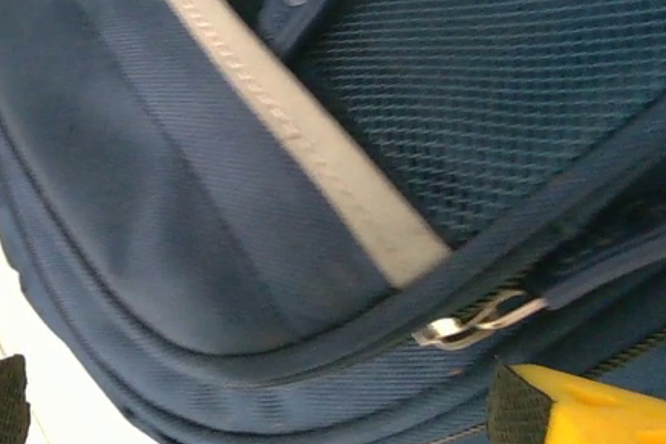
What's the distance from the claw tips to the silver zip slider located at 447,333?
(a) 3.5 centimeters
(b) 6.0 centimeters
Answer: a
